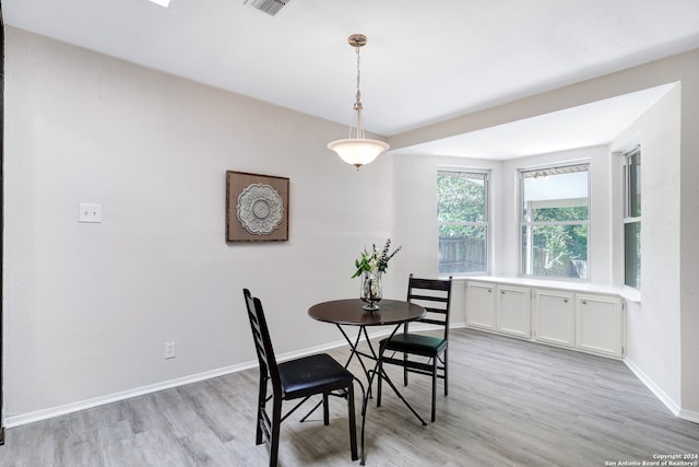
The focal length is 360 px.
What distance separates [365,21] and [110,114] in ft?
6.33

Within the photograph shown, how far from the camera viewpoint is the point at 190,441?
2.15 meters

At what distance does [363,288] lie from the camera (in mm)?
2484

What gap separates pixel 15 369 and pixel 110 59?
2.18 metres

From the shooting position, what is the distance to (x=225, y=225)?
10.5 ft

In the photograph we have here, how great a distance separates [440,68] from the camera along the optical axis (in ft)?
9.13

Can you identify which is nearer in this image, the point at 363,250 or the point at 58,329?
the point at 58,329

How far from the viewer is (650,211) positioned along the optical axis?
2988 mm

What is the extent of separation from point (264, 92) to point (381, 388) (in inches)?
107

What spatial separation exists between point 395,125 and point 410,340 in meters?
2.55

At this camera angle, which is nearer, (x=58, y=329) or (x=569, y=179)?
(x=58, y=329)

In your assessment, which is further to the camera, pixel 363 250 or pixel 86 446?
pixel 363 250

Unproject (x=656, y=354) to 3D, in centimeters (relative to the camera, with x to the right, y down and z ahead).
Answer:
(241, 95, 284)

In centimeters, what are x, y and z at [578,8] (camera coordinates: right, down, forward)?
(128, -126, 203)

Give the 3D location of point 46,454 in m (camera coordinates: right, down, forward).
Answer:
(-1.68, 1.22, 2.00)

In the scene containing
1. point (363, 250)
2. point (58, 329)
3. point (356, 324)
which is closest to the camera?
point (356, 324)

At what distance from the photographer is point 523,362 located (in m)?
3.52

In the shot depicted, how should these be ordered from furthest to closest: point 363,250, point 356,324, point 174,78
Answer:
point 363,250, point 174,78, point 356,324

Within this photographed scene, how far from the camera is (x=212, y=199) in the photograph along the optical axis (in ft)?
10.3

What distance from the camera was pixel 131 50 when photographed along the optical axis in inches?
101

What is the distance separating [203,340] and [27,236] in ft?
4.69

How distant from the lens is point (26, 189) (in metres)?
2.33

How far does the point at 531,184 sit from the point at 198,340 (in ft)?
14.8
